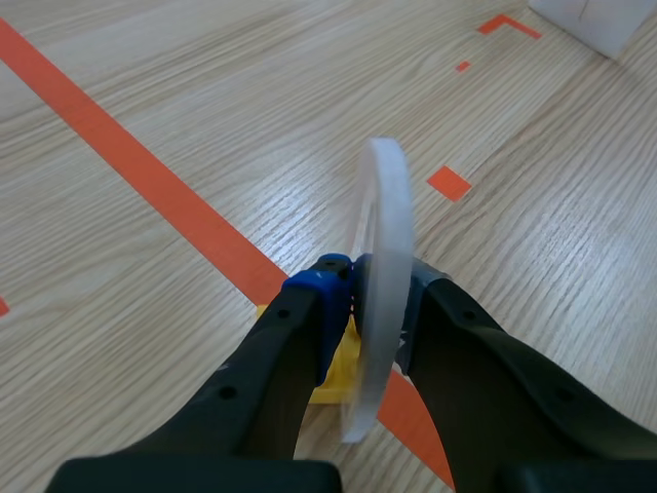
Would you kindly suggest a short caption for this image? Gripper at work over a wooden tabletop
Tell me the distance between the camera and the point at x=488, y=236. 211 millimeters
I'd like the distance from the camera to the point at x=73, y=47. 253 millimeters
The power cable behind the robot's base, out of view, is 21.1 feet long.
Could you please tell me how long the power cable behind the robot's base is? 21.1 feet
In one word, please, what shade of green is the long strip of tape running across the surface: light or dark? Orange-red
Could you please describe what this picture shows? A dark robot gripper holds a thin, white, curved object above a light wood-grain surface marked with strips of orange-red tape, with something yellow partly visible behind the gripper.
